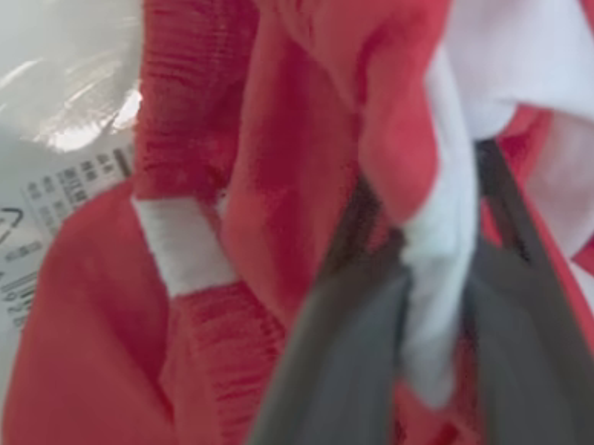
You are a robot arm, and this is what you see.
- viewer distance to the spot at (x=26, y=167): 175 mm
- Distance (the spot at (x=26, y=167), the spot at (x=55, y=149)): 7 mm
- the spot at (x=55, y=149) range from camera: 175 mm
